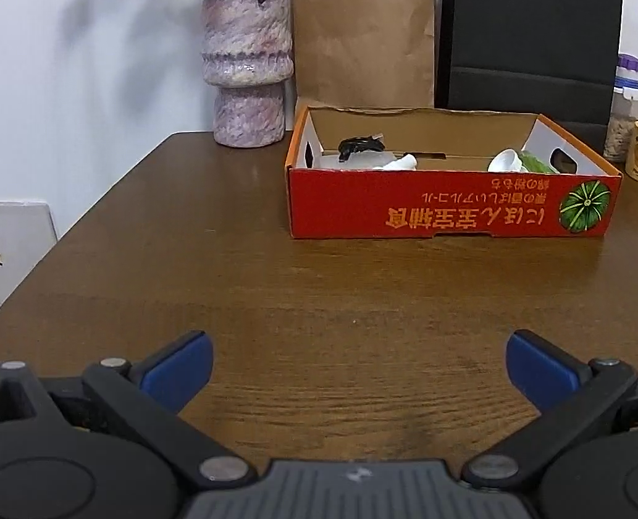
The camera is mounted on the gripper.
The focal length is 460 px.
How much distance lies between the counter at (364, 295) and the brown paper bag at (364, 37), point to point in mm? 414 mm
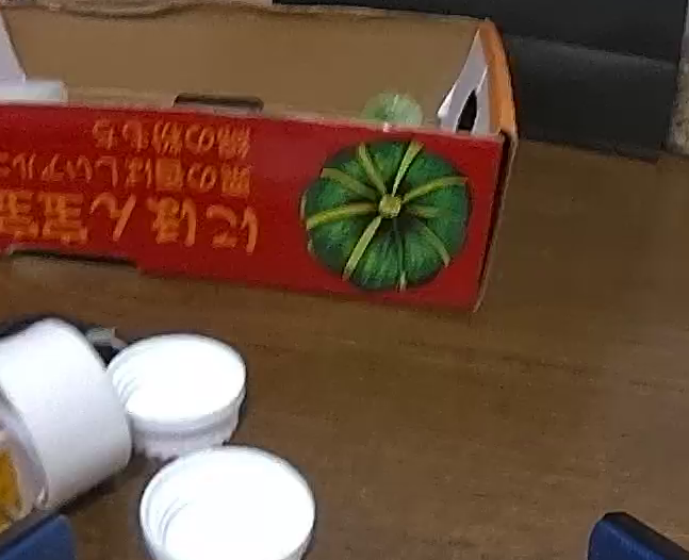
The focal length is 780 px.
How much distance lies between the red box at (142, 202) and the surface at (335, 201), point to point in mm? 73 mm
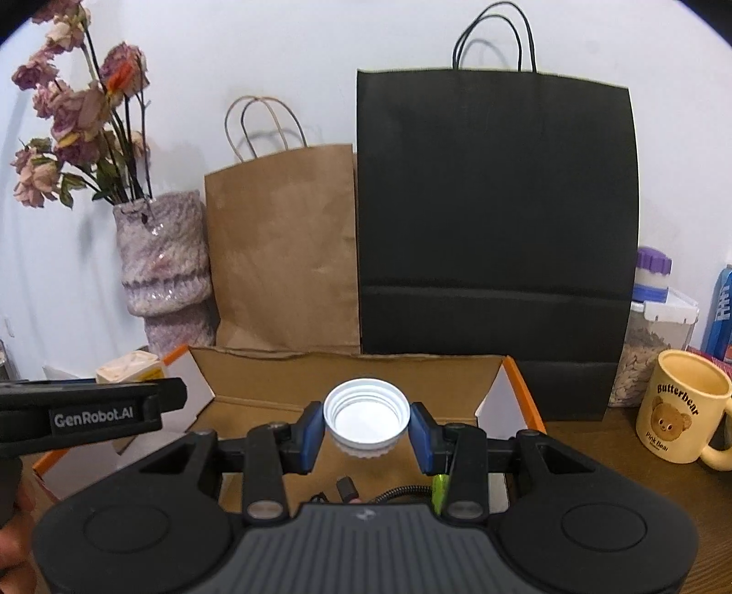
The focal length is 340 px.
How much distance lies between the surface at (558, 342) and the white screw cap at (366, 413), point to point in mm? 217 mm
